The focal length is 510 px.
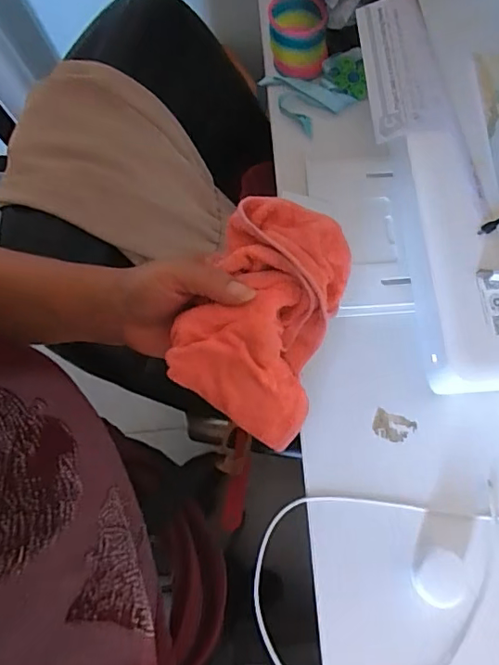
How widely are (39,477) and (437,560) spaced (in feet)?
1.365

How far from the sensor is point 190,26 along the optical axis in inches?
24.95

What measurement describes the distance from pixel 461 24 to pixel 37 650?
698mm

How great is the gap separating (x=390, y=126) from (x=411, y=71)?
0.233 feet

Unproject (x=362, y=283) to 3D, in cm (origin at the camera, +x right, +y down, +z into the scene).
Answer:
(14.5, -6.5, 63.4)

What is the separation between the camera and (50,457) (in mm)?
288

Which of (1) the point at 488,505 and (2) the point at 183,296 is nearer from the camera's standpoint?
(2) the point at 183,296

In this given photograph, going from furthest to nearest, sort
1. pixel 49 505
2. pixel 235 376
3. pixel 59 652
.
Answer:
pixel 235 376, pixel 49 505, pixel 59 652

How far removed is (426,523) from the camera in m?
0.556

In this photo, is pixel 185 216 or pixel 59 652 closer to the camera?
pixel 59 652

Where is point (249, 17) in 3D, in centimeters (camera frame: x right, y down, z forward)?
(0.2, -67.8, 101.9)

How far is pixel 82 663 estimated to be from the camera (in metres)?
0.243

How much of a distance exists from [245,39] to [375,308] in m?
0.790

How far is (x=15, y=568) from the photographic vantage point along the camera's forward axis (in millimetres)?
243

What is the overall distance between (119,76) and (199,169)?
13.7 cm

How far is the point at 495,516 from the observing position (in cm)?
55.5

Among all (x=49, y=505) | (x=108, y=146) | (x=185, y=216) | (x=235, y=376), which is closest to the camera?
(x=49, y=505)

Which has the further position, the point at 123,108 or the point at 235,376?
the point at 123,108

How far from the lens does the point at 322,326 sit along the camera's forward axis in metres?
0.343

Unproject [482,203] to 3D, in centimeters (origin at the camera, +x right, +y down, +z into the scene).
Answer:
(23.5, -13.0, 47.9)

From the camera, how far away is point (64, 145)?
0.508 meters

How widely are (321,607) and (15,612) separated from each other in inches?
15.69

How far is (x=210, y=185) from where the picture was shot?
63.8 cm
